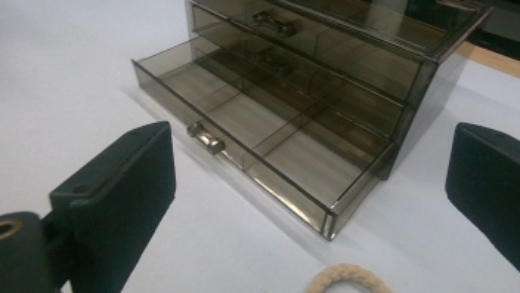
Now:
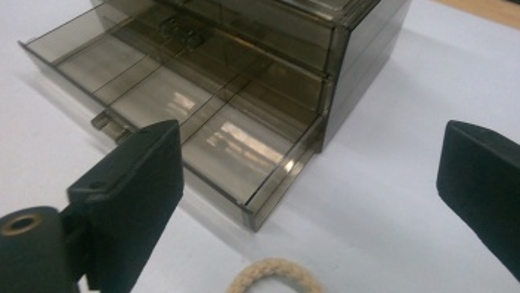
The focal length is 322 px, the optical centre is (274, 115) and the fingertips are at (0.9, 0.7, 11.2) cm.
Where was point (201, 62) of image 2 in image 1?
[282, 91]
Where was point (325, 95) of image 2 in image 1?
[402, 122]
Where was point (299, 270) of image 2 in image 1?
[374, 277]
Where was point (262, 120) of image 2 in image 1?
[331, 146]
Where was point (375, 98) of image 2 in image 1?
[433, 140]
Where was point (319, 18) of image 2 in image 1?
[410, 53]
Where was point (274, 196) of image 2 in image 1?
[350, 205]
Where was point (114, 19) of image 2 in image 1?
[205, 50]
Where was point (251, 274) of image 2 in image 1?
[331, 275]
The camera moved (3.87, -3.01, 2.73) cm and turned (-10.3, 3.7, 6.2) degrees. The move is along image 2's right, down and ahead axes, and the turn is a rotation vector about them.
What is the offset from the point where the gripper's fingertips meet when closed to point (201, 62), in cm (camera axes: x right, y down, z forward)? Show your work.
Same point in image 1: (282, 91)
Lens distortion: small
With the camera's turn undone = (282, 91) rotated by (10.3, -3.7, -6.2) degrees = (255, 32)
Shift in x = 255 − 201 = 54 px
Pixels from centre = 255 − 274 = -19 px
Depth = (focal length × move right − pixels from centre × move ahead) ÷ shift = (322 × 3.87 − (-19) × 2.73) ÷ 54 = (1246.14 − (-51.87)) ÷ 54 = 1298.01 ÷ 54 = 24.0 cm
Right of the camera = (x − centre x) × depth ÷ focal length = (201 − 274) × 24.0 ÷ 322 = -5.4 cm
Down from the camera = (y − centre y) × depth ÷ focal length = (62 − 115) × 24.0 ÷ 322 = -4.0 cm
Offset = (right, down, depth) − fingertips = (-5.4, -4.0, 24.0) − (0.9, 0.7, 11.2) = (-6.3, -4.7, 12.8) cm
Between the fingers? no
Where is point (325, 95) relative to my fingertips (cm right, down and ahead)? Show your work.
Same point in image 1: (402, 122)
Lens distortion: small
With the camera's turn undone = (402, 122) rotated by (10.3, -3.7, -6.2) degrees = (377, 52)
Shift in x = 377 − 325 = 52 px
Pixels from centre = 377 − 274 = 103 px
Depth = (focal length × move right − pixels from centre × move ahead) ÷ shift = (322 × 3.87 − 103 × 2.73) ÷ 52 = (1246.14 − 281.19) ÷ 52 = 964.95 ÷ 52 = 18.6 cm
Right of the camera = (x − centre x) × depth ÷ focal length = (325 − 274) × 18.6 ÷ 322 = 2.9 cm
Down from the camera = (y − centre y) × depth ÷ focal length = (95 − 115) × 18.6 ÷ 322 = -1.2 cm
Offset = (right, down, depth) − fingertips = (2.9, -1.2, 18.6) − (0.9, 0.7, 11.2) = (2.0, -1.9, 7.4) cm
Between the fingers? no
